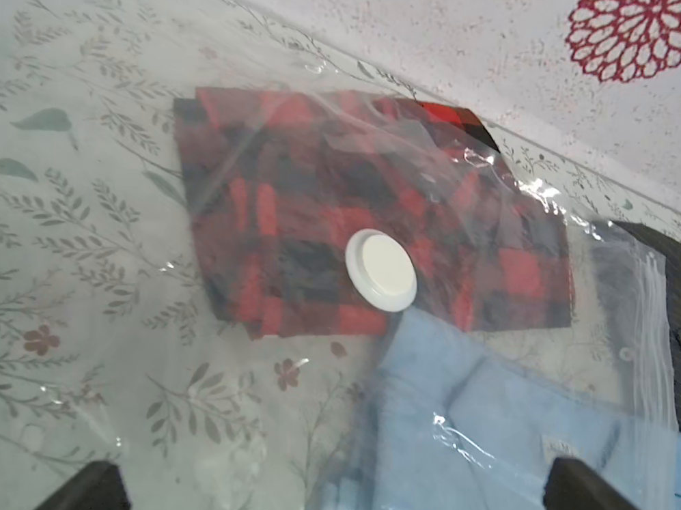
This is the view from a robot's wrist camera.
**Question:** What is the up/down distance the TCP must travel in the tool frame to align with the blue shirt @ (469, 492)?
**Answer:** Jog 16.4 centimeters down.

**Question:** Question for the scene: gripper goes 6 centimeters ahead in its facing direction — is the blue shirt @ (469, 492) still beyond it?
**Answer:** Yes

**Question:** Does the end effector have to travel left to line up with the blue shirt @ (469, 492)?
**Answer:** No

